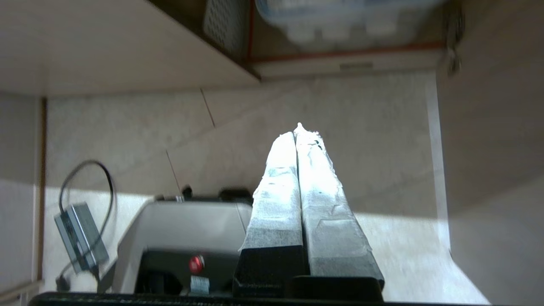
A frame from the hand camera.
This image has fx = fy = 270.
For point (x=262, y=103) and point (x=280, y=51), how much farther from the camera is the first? 120 mm
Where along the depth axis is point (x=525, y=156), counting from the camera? 309 mm
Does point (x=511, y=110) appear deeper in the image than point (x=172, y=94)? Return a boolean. False
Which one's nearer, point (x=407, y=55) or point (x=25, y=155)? Point (x=407, y=55)
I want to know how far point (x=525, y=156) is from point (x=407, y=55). 327 mm
